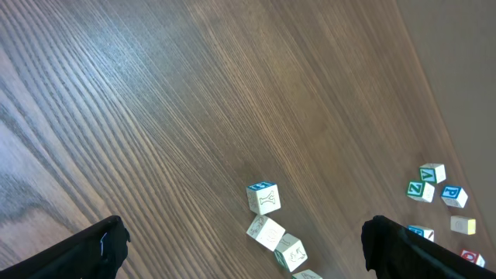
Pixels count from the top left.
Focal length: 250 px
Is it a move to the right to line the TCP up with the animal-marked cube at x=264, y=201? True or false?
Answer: true
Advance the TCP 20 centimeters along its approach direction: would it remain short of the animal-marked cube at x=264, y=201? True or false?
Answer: false
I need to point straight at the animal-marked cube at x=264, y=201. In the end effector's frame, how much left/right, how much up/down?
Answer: 2.0 centimeters to the right, 12.5 centimeters down
